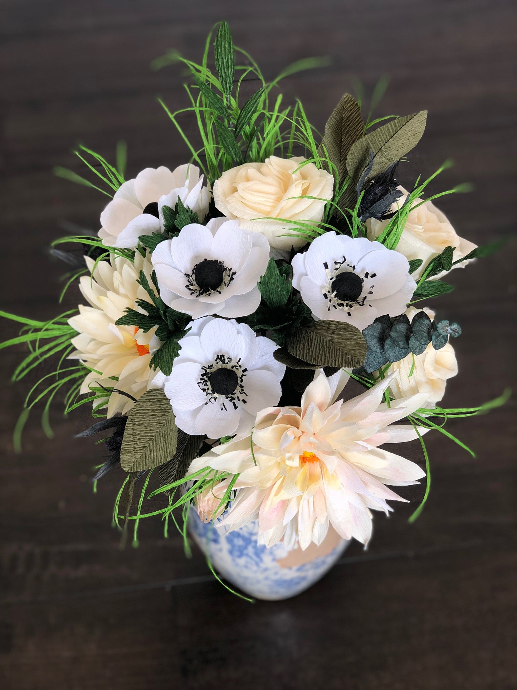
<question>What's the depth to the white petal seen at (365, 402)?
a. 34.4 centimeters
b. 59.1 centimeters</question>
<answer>b. 59.1 centimeters</answer>
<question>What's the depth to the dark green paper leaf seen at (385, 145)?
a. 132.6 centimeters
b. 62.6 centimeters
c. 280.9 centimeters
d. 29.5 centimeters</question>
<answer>b. 62.6 centimeters</answer>
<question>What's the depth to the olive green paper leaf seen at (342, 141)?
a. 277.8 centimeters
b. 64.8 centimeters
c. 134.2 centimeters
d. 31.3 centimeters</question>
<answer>b. 64.8 centimeters</answer>
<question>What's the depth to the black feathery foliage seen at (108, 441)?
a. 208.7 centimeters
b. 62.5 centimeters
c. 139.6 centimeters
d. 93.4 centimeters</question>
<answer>b. 62.5 centimeters</answer>
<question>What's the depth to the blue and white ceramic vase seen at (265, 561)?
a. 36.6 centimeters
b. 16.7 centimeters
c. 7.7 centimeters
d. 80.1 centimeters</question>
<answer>d. 80.1 centimeters</answer>
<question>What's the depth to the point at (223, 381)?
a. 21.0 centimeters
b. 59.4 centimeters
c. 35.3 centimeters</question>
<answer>b. 59.4 centimeters</answer>
